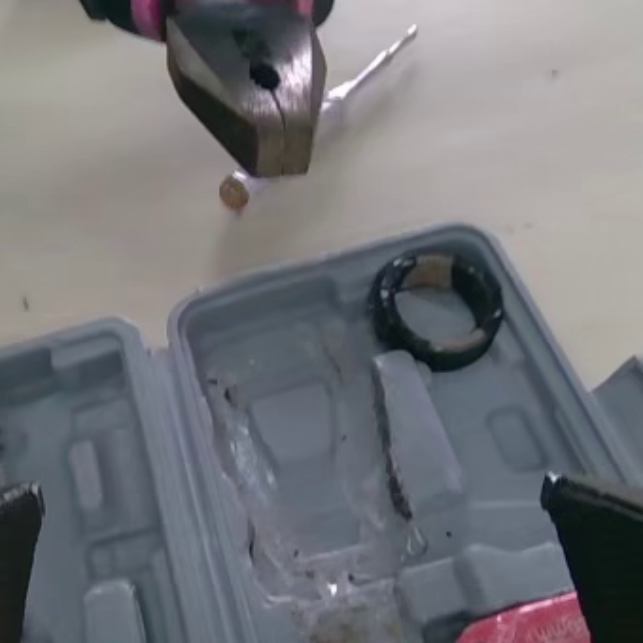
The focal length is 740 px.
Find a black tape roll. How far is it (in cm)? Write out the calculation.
Position in the image: (386, 303)
Edge pixels: (374, 278), (494, 338)
Apparent size = √((494 - 374)² + (338 - 278)²) = 134 px
True size ≈ 4.6 cm
Distance = focal length · true size / apparent size = 740 · 4.6 / 134 = 25.4 cm
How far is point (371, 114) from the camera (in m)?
0.337
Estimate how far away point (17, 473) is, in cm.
25.9
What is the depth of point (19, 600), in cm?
9.2
